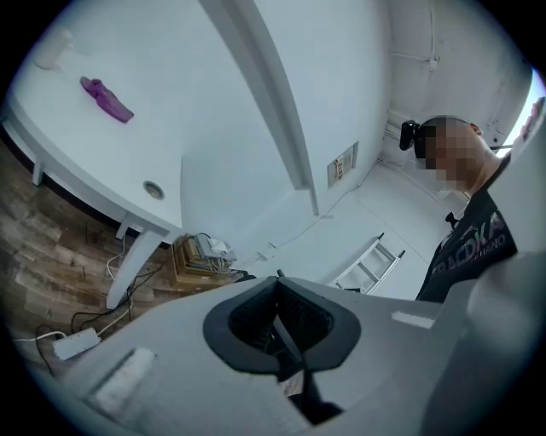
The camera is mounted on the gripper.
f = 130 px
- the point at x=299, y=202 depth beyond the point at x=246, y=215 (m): 0.3
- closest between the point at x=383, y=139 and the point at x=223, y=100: point at x=223, y=100
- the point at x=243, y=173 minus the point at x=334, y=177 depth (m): -0.5
